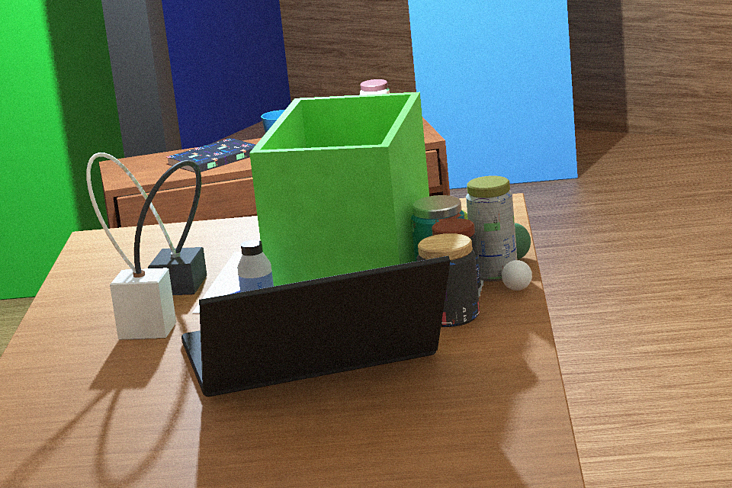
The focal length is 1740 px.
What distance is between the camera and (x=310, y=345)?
7.165 feet

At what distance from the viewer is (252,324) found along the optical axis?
211.7 cm

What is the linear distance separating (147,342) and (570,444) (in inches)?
27.36

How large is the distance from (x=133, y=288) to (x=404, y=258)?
39.6 centimetres

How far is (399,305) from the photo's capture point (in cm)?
216.5

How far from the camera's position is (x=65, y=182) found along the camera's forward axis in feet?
15.74

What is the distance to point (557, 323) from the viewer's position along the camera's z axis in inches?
171.05

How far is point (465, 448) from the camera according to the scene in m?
2.00

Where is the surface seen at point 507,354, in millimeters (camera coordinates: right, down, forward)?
(183, 143, 2251)

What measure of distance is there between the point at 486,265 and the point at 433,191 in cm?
158.0

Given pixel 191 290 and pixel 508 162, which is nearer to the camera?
pixel 191 290

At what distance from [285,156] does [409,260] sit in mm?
255

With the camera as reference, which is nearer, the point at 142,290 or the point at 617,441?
the point at 142,290

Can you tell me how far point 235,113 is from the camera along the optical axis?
6.41m

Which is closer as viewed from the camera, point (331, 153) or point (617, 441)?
point (331, 153)

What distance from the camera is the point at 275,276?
252.2cm

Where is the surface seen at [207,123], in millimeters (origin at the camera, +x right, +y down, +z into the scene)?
(-573, -436, 6274)
